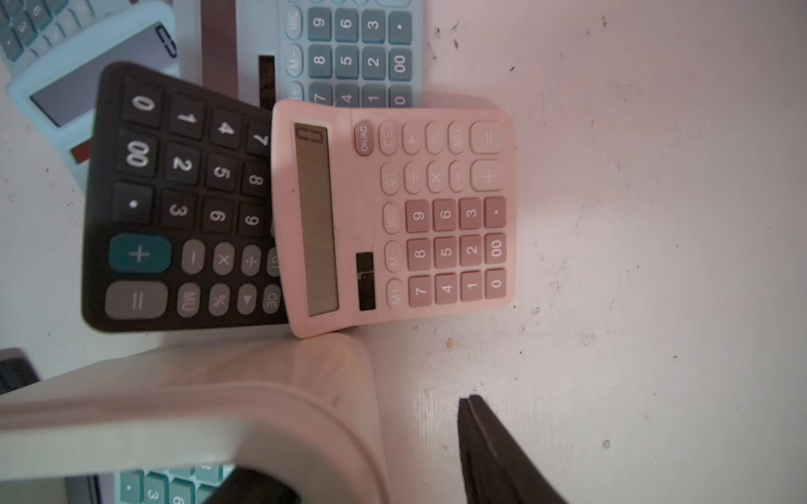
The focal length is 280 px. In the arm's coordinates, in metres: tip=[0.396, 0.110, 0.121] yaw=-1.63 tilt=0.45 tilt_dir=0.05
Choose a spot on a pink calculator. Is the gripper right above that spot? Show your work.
Pink calculator: at (393, 213)
Spot straight below the gripper: (400, 325)
Error right in the picture ≈ -0.003 m
Error up in the picture ≈ 0.071 m
Picture right, in the arm's axes = (cos(yaw), sin(yaw)) = (cos(-1.63), sin(-1.63)) = (-0.059, -0.998)
Picture up, in the arm's axes = (-sin(yaw), cos(yaw)) = (0.998, -0.059)
Move = error right × picture right + error up × picture up = -0.003 × (-0.059, -0.998) + 0.071 × (0.998, -0.059) = (0.071, -0.001) m
Target = tip + move = (0.396, 0.110) + (0.071, -0.001) = (0.467, 0.109) m
Length of the move = √(0.071² + (-0.001)²) = 0.071 m
Lined up (within 0.02 m)? 0.071 ≥ 0.02, so no
